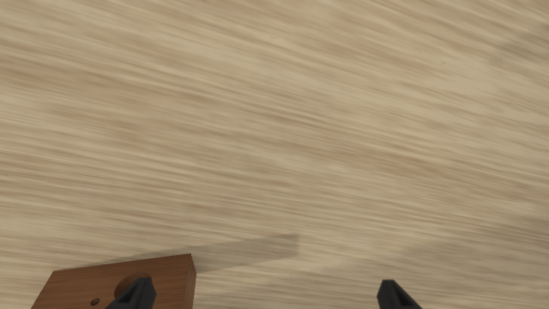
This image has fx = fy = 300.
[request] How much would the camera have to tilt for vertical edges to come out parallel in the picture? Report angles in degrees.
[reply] 58
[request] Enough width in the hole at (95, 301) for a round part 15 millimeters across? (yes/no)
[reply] no
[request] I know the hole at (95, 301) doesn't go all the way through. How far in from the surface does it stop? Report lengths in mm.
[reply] 5
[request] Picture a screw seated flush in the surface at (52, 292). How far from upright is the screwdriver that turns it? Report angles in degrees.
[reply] 90
